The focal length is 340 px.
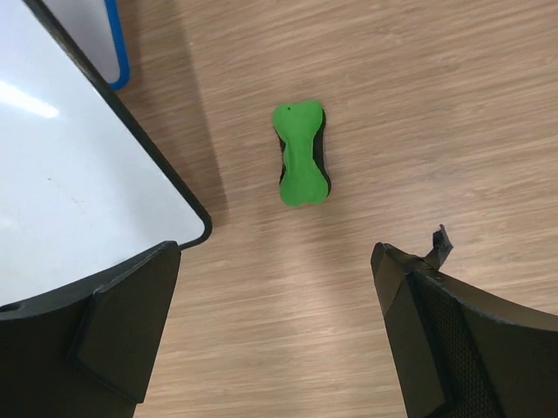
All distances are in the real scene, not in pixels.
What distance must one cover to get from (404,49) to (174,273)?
0.713 feet

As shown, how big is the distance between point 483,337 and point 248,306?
0.225 meters

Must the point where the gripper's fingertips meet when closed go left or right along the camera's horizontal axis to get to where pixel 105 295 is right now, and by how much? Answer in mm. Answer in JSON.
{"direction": "left", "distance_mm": 43}

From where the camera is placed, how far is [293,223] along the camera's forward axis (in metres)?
0.265

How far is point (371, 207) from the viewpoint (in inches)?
9.98

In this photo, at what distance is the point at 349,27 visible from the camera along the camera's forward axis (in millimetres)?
247

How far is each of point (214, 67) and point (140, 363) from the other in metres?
0.225

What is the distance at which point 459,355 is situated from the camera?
0.257 feet

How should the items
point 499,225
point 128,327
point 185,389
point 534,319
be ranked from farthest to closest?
point 185,389
point 499,225
point 128,327
point 534,319

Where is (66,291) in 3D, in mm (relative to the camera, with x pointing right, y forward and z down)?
(-55, 87, 21)

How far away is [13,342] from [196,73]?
0.249 meters

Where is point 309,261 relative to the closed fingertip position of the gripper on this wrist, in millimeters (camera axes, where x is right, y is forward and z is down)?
(26, 116, 23)

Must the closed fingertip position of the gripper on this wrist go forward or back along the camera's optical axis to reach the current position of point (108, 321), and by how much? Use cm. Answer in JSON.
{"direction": "back", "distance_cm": 6.0}

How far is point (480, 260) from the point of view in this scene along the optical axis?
0.795 ft

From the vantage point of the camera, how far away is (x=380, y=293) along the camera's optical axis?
14.0cm

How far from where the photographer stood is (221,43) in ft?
0.868

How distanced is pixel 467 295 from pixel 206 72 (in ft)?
0.810

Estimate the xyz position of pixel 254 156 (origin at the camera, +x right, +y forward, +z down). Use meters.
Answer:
(-0.020, 0.266, -0.041)

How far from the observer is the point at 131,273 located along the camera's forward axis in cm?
10.2

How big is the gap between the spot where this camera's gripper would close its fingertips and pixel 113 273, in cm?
6.8

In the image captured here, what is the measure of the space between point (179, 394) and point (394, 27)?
34.1cm

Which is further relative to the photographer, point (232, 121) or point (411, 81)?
point (232, 121)

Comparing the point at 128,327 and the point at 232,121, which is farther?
the point at 232,121

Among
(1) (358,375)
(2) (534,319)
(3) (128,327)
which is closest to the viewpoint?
(2) (534,319)

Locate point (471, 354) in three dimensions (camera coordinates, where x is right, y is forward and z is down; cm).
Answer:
(4.2, 7.4, 3.2)

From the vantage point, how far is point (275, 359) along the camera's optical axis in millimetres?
276

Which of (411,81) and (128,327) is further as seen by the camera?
(411,81)
